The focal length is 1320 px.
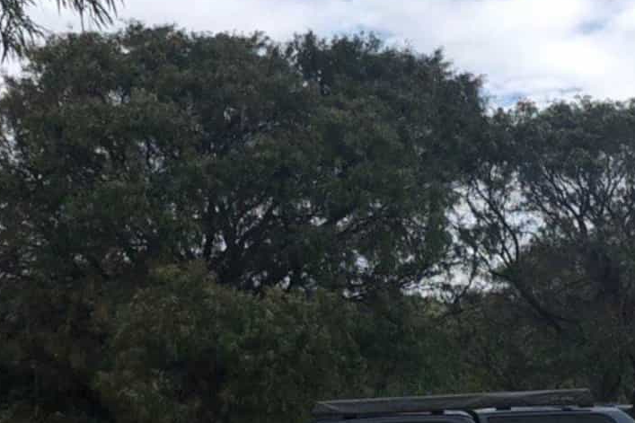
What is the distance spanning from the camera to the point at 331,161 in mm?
16583

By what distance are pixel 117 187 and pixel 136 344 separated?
2.00m

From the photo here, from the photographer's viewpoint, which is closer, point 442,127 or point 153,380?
point 153,380

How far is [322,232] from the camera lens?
640 inches

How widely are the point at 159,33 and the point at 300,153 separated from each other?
2.74 m

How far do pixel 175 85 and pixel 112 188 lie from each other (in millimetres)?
1821

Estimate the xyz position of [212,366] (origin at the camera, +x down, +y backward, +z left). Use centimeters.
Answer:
(175, -1487, 118)

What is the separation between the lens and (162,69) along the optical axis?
16700 mm

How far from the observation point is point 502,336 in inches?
786

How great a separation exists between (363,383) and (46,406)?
13.1ft

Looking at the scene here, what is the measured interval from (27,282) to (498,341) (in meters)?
7.39

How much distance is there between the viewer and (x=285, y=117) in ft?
55.6

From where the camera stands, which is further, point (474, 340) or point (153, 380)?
point (474, 340)

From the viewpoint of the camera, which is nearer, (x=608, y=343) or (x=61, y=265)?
(x=61, y=265)

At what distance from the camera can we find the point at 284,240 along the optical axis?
16408mm

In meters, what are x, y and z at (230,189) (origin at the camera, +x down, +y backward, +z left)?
(-0.28, -16.17, 1.06)

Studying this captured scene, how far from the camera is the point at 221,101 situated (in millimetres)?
16686

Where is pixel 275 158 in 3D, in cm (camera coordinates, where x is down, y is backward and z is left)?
(-64, -1603, 51)

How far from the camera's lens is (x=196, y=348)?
47.5ft

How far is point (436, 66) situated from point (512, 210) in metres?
2.73

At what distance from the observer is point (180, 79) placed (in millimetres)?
16518
